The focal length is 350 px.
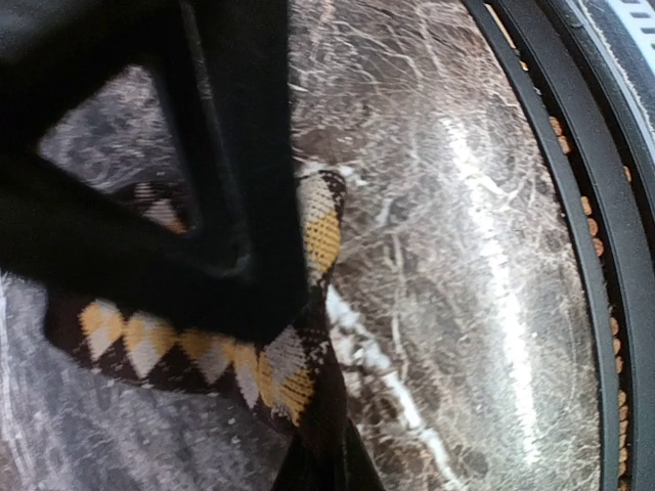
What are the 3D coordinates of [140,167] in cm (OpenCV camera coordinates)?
(-8.9, -4.0, 15.6)

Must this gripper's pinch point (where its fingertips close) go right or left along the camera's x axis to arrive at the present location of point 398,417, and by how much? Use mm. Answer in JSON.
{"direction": "right", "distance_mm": 28}

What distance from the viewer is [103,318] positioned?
0.450ft

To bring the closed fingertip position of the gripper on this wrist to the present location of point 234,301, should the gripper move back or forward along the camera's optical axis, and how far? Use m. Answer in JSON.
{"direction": "back", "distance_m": 0.028}

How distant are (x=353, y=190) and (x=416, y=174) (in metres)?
0.025

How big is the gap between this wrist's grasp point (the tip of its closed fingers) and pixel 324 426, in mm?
22

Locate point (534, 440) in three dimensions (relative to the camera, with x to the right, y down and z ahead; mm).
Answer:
(84, 76, 105)

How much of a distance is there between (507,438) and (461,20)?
18.0 cm

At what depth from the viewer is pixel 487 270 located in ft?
0.387

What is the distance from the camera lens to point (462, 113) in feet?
0.415

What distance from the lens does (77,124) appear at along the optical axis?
0.571 feet

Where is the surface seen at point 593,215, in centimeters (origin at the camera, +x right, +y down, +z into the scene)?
(11.2, -1.3, 11.3)

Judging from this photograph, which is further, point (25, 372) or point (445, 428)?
point (25, 372)

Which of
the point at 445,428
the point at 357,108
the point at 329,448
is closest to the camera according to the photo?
the point at 329,448

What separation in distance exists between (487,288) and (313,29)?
138 mm

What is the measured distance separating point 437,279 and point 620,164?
0.324ft

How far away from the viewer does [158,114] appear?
15.8 centimetres

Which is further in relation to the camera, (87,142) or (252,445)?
(87,142)

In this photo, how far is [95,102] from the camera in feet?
0.565

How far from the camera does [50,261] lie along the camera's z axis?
0.036 metres

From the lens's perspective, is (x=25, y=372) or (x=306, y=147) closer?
(x=306, y=147)

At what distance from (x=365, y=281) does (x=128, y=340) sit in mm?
104

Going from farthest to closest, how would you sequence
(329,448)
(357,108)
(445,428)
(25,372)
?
(25,372) > (357,108) > (445,428) > (329,448)

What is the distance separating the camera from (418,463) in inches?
4.50

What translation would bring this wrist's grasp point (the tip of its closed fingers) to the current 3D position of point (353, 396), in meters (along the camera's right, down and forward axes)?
(0.011, 0.004, 0.032)

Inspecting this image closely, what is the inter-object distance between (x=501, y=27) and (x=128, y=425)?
10.41 inches

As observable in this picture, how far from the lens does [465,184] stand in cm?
12.3
